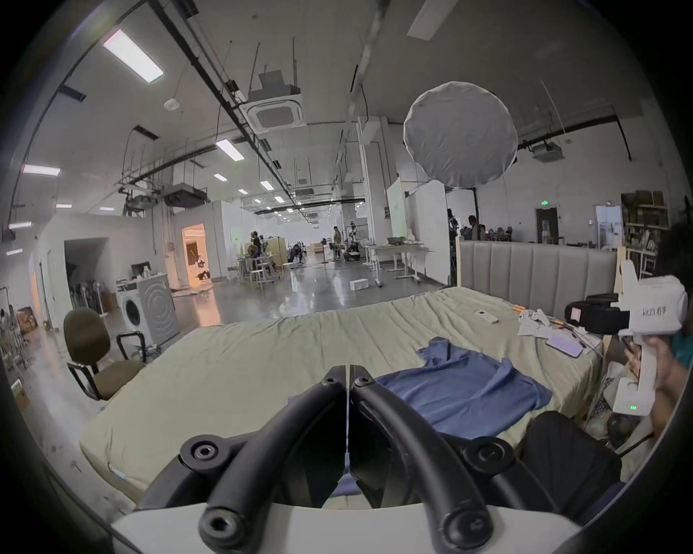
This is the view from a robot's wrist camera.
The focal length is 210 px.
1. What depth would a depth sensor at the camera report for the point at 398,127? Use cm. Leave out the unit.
615.4
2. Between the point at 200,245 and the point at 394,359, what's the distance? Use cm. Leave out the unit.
804.8
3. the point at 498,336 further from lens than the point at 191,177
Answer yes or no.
No
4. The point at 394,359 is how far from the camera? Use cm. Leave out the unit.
69.3
